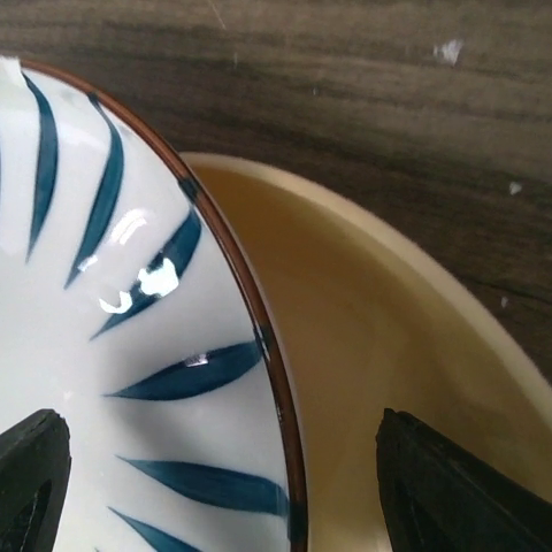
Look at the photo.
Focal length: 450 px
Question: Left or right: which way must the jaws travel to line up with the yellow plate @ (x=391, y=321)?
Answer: Right.

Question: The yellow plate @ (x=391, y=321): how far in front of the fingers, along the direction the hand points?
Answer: ~2.2cm.

